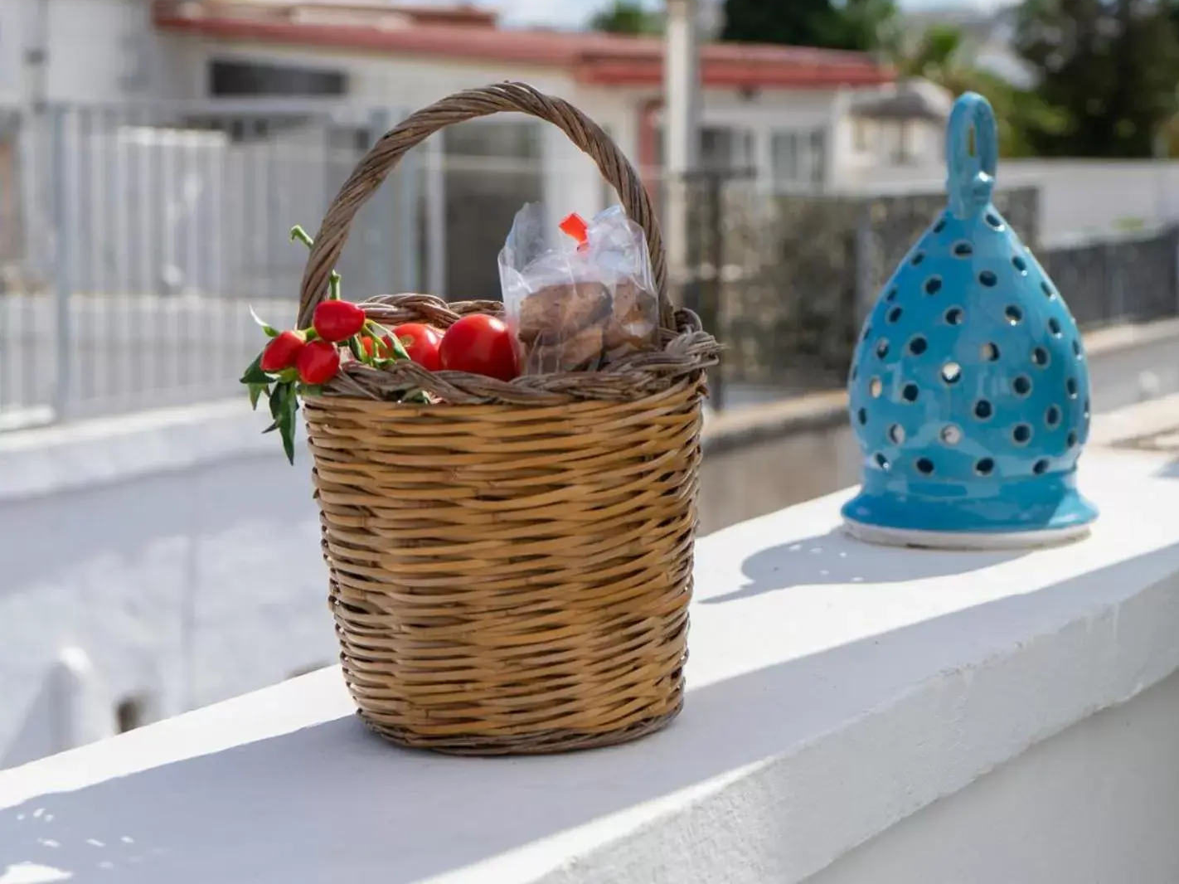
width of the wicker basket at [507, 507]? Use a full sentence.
The breadth of the wicker basket at [507, 507] is about 0.17 m.
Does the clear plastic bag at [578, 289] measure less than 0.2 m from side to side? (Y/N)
Y
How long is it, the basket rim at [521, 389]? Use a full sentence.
The estimated length of the basket rim at [521, 389] is 0.18 m.
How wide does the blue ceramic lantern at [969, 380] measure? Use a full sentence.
The blue ceramic lantern at [969, 380] measures 0.14 m across.
